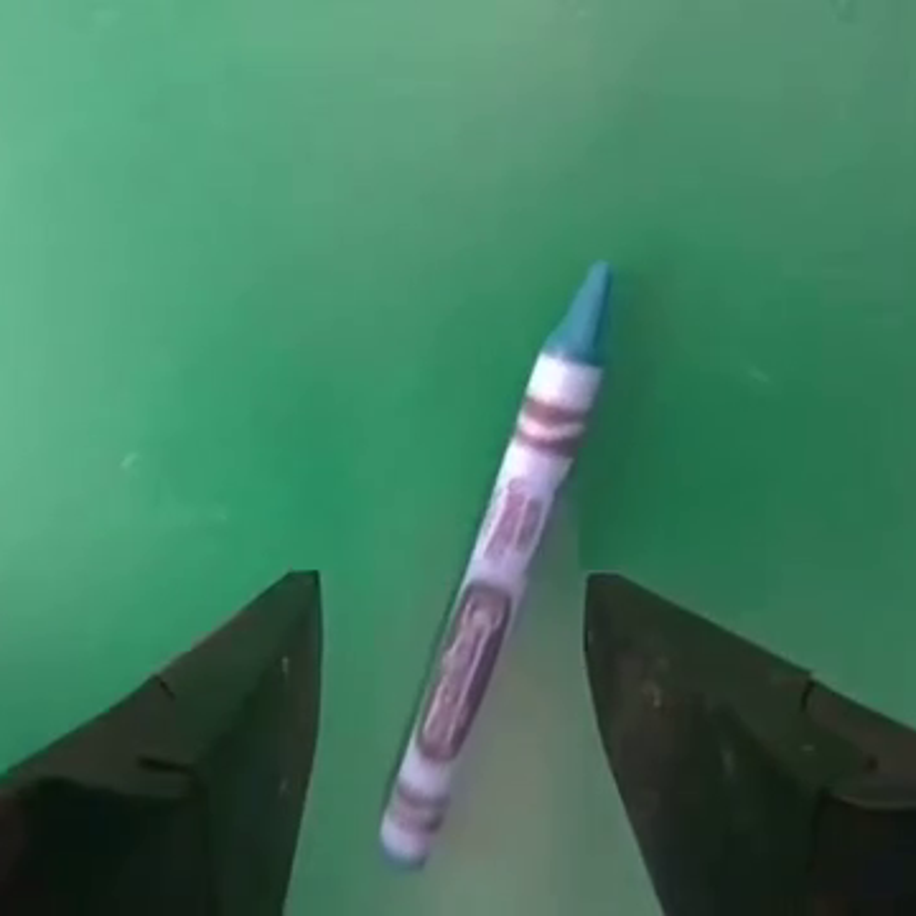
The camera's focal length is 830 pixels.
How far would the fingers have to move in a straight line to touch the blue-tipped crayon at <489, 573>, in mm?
That's about 6 millimeters.
